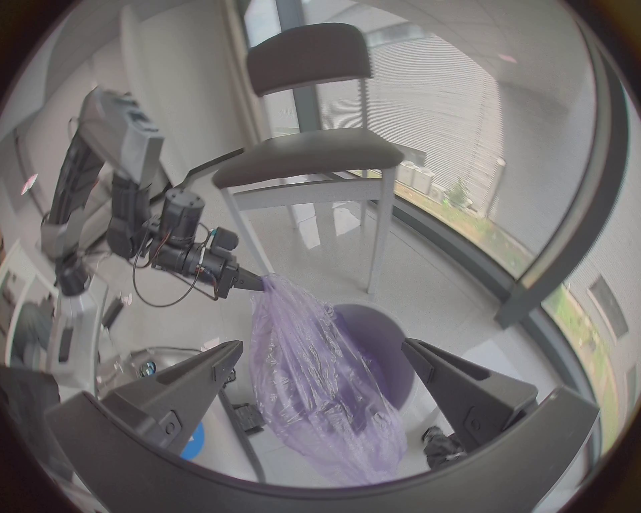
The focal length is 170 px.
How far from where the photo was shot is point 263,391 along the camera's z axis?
0.208 m

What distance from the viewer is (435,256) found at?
0.628 meters

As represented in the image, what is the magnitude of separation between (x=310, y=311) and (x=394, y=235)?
0.611 m

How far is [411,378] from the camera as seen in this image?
0.681ft

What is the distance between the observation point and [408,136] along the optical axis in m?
0.586

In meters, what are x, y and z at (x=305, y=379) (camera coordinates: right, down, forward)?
(-0.021, 0.171, 0.212)

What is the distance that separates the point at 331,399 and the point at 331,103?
1.336m

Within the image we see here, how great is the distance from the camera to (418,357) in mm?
74

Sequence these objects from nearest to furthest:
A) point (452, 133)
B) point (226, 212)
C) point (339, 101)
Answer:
1. point (452, 133)
2. point (339, 101)
3. point (226, 212)

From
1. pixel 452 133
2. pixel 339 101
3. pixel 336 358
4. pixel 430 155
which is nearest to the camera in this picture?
pixel 336 358

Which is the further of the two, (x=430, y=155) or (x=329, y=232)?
(x=329, y=232)

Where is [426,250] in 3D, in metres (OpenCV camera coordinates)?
(0.443, -0.028, 0.654)

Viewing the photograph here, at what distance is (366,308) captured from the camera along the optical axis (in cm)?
29.4

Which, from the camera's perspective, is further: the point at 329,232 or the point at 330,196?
the point at 329,232

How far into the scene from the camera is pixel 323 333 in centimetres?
25.2

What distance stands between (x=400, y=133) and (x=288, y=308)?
31.99 inches

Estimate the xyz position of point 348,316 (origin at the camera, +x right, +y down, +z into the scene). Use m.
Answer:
(0.054, 0.114, 0.324)

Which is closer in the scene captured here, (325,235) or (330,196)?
(330,196)

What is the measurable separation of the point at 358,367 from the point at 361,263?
0.465 m

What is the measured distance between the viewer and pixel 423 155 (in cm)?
57.6

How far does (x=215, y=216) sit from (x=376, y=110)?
117.8 centimetres

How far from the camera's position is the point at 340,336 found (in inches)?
9.94

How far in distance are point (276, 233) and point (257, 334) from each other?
2.121 feet
